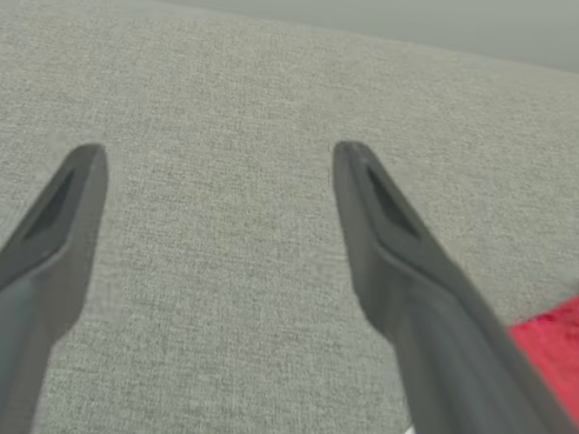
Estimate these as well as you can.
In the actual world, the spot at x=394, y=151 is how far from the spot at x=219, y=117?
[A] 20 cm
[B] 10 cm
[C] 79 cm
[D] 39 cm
[B]
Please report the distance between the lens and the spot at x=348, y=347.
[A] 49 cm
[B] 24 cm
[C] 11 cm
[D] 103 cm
[B]
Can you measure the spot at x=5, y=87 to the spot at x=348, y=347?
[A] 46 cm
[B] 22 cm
[B]
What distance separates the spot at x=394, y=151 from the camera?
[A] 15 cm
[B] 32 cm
[B]
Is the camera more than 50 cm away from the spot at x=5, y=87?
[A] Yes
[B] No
[B]
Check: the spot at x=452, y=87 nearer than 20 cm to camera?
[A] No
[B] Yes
[A]
